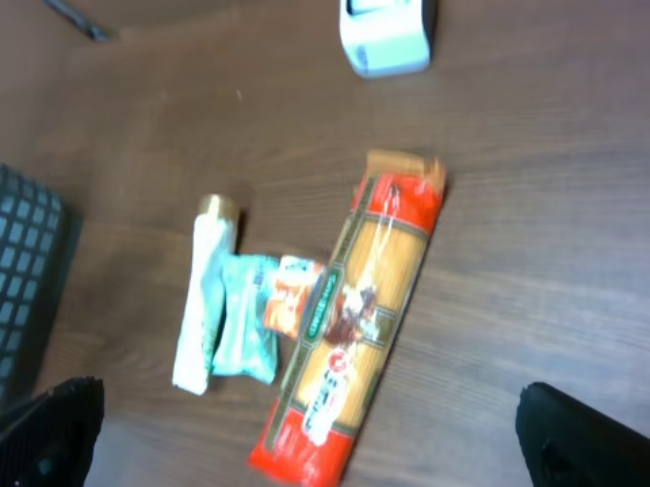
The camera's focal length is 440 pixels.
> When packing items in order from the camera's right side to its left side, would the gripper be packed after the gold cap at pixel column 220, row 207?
no
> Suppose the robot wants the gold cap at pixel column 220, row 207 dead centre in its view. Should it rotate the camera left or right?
left
